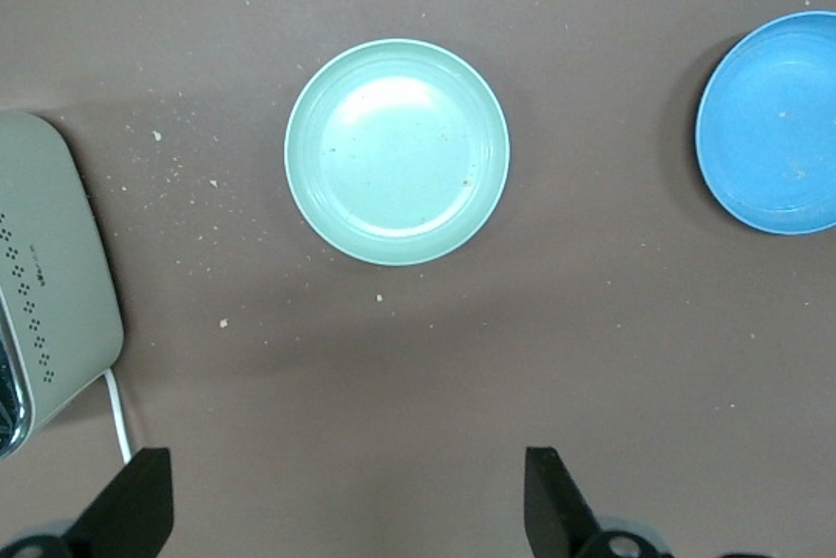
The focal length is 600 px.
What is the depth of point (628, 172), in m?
0.558
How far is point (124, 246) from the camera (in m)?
0.558
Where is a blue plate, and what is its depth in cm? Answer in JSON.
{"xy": [787, 125], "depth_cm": 54.9}
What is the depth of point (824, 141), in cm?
55.1
